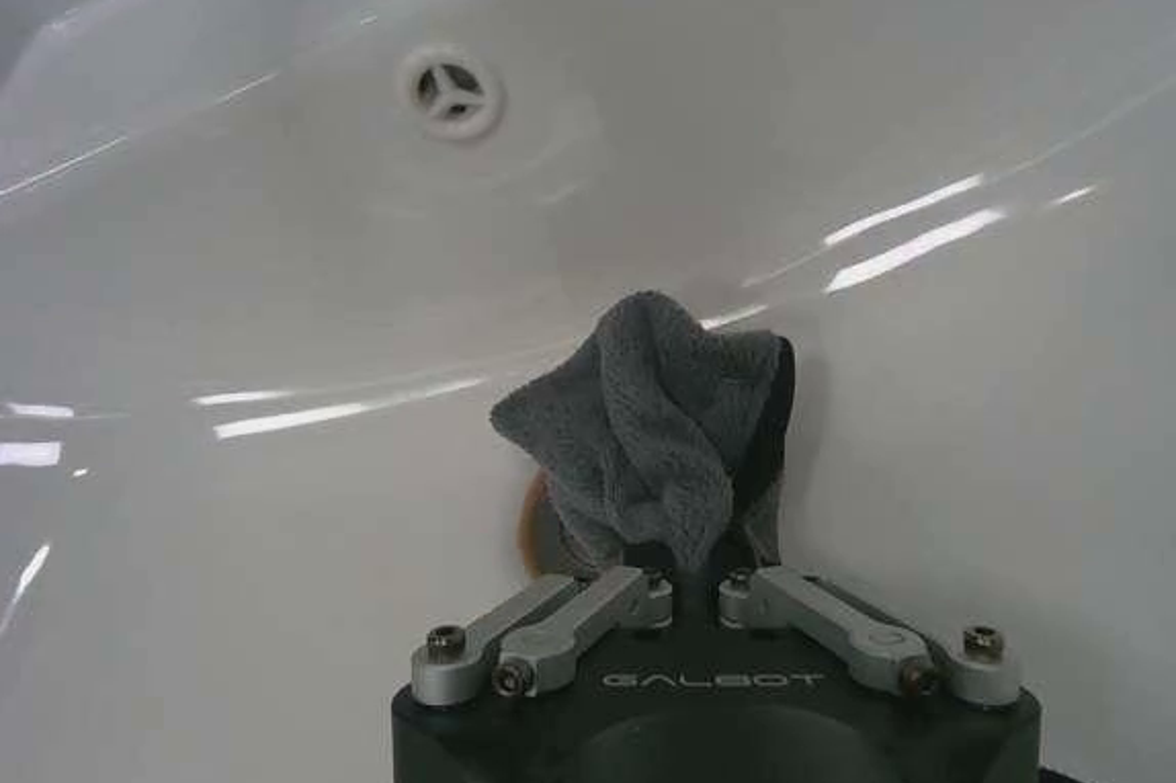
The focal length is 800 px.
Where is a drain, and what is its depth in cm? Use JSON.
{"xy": [447, 89], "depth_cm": 22.7}
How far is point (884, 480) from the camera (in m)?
0.223
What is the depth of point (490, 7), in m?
0.213
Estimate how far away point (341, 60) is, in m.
0.226
